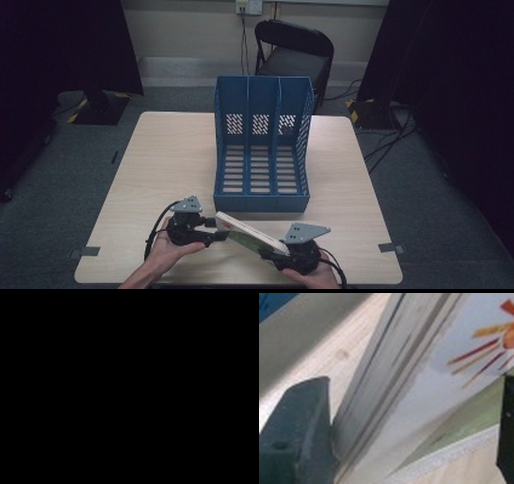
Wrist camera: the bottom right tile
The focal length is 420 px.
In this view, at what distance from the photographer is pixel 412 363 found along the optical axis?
0.262ft

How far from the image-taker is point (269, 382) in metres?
0.169

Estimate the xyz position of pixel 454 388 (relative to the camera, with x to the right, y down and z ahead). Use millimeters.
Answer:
(15, 0, 95)

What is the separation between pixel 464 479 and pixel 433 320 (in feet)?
0.381

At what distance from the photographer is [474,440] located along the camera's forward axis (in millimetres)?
172

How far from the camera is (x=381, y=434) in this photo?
0.308 ft

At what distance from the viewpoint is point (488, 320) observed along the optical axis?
0.078 metres

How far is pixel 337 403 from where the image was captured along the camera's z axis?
0.174m

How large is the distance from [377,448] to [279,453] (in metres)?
0.034

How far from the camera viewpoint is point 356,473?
0.109 meters

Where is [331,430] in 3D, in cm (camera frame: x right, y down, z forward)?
(-1.3, 1.0, 9.9)

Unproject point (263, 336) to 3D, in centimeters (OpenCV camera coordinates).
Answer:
(-5.3, -2.3, 18.0)

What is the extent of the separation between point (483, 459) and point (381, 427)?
0.346 feet

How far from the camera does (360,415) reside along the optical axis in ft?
0.306

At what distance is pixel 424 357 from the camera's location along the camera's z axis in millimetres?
78
